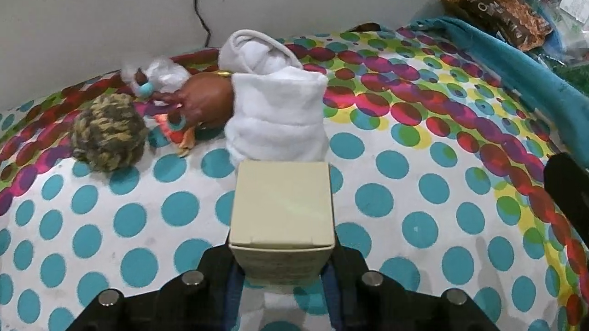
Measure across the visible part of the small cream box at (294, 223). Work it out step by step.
Physical size ≈ 2.9 cm
Edge pixels: (230, 222), (333, 224)
Size in the image = √((333 - 230)² + (224 - 222)²) = 103 px
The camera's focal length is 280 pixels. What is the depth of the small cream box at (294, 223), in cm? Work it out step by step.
Depth = focal length · physical size / size in the image = 280 · 2.9 / 103 = 7.9 cm
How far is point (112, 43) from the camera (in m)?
0.243
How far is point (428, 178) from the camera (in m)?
0.172
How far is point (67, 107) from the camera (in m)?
0.225
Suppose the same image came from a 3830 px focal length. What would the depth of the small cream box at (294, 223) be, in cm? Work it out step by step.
Depth = focal length · physical size / size in the image = 3830 · 2.9 / 103 = 107.8 cm
